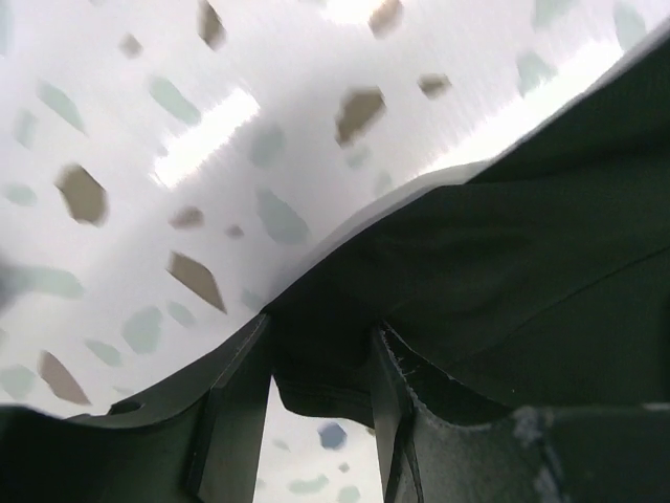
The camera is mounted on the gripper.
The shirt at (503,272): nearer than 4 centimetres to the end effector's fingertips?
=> no
